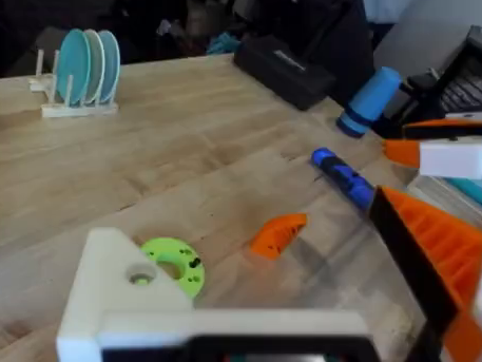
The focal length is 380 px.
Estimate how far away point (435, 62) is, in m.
2.248
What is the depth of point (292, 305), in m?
0.509
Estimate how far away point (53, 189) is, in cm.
50.8
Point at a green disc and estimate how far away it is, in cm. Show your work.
Position in the image: (167, 250)
Endpoints: (155, 239), (203, 284)
Span in the image = sqrt((203 - 155)^2 + (284 - 239)^2) = 66 px
True span ≈ 8.1 cm
Depth = focal length * true span / span in the image = 380 * 8.1 / 66 = 46.6 cm
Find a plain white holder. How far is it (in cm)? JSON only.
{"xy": [56, 109], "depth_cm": 60.3}
